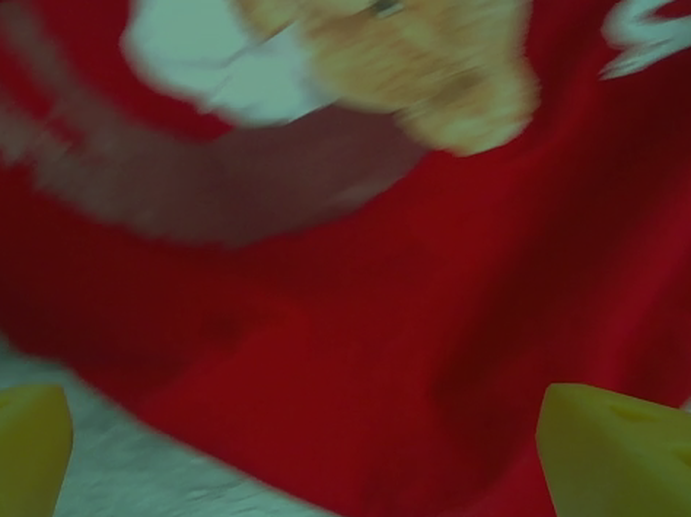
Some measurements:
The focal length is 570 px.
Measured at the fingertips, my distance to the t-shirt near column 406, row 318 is 13.7 cm.
